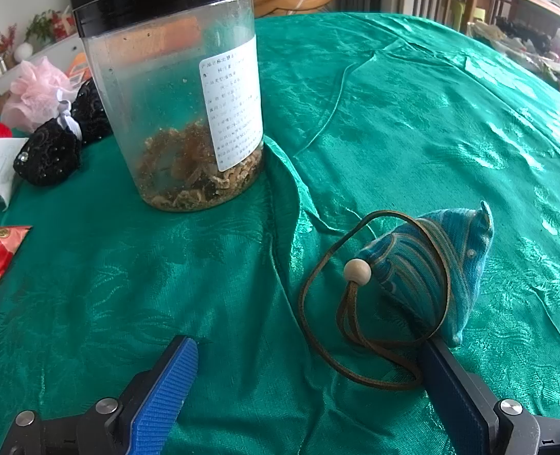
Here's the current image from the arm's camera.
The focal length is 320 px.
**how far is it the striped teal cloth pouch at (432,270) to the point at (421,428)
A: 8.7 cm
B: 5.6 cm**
B: 5.6 cm

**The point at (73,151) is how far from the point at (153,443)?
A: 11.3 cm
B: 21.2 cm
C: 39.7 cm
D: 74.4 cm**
B: 21.2 cm

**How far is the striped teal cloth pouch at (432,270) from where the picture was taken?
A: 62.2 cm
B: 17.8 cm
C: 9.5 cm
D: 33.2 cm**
C: 9.5 cm

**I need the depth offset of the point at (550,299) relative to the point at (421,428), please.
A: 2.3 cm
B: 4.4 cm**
A: 2.3 cm

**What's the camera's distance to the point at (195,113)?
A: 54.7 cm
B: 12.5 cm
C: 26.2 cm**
B: 12.5 cm

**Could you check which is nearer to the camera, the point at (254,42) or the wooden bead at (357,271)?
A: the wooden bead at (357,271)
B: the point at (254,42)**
A: the wooden bead at (357,271)

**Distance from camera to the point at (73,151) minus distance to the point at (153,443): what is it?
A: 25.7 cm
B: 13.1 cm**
B: 13.1 cm

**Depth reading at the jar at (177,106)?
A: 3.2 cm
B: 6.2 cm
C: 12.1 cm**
C: 12.1 cm

